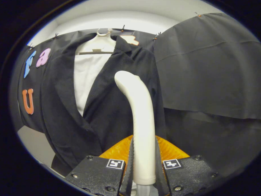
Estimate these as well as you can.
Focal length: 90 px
the white shirt @ [87, 72] distance to camera: 219 millimetres
the surface at [106, 87] depth value: 215 millimetres
the dark jacket @ [110, 110] z-depth: 225 millimetres
distance the white shirt @ [87, 72] to the dark jacket @ [110, 110]: 130 millimetres
